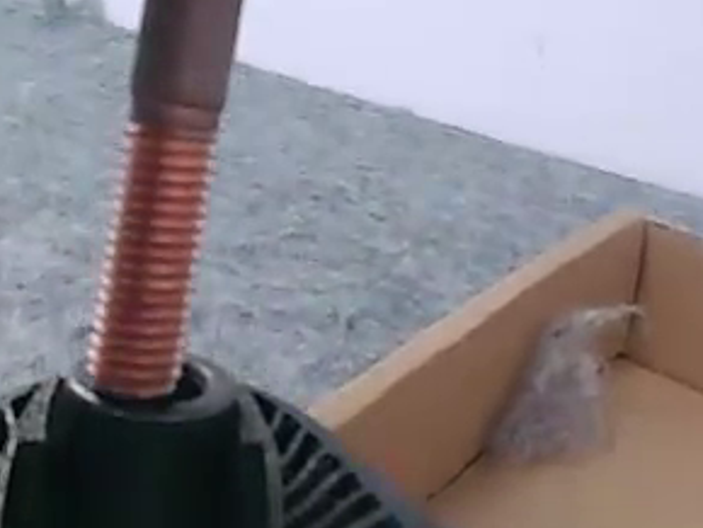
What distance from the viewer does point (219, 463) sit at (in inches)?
4.65

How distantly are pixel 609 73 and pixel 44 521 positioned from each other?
0.404 metres

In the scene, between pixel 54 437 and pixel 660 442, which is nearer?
pixel 54 437

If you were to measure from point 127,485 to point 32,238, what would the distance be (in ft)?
0.836

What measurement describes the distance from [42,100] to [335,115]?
0.430 feet

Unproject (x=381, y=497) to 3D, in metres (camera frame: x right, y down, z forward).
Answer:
(0.003, 0.022, 0.108)

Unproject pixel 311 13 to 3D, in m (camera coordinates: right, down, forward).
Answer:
(-0.018, -0.118, 0.513)

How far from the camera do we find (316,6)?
510mm

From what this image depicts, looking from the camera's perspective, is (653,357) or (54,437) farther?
(653,357)

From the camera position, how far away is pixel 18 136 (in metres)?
0.420

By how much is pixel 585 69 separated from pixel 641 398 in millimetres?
189

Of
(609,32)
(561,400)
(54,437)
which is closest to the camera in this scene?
(54,437)

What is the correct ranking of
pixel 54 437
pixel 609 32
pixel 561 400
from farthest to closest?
pixel 609 32
pixel 561 400
pixel 54 437

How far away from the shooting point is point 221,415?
118 millimetres

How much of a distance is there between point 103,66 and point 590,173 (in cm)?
22.3

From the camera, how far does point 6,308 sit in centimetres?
31.6

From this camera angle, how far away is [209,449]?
117 mm

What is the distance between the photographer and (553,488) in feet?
0.974

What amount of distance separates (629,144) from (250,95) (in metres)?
0.163

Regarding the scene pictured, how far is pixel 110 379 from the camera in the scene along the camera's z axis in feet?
0.381

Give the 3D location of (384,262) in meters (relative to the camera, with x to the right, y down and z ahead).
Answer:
(0.011, -0.001, 0.380)

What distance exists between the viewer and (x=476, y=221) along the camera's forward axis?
0.422 metres
